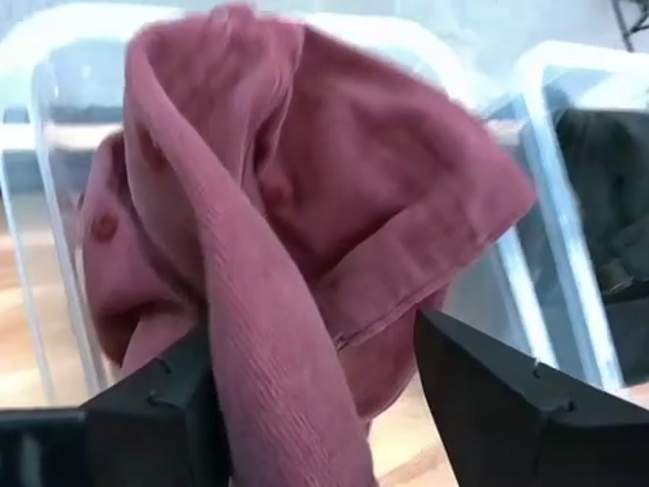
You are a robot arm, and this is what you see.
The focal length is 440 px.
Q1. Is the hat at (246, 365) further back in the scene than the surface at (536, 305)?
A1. No

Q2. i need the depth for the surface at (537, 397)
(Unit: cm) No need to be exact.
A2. About 7 cm

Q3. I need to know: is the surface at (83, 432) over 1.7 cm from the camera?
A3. Yes

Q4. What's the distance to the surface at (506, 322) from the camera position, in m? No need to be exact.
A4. About 0.23 m

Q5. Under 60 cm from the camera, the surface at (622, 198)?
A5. Yes

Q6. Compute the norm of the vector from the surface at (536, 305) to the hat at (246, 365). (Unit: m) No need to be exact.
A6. About 0.18 m

